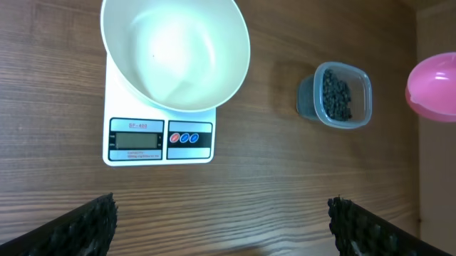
Operator: If each half of the frame held a separate inventory, which half's inventory, right or left, would be missing the display?
(1) right
(2) left
Robot: (1)
Operator: In the picture, is moving to the display from the centre a move towards or away from the left edge?
(1) towards
(2) away from
Robot: (1)
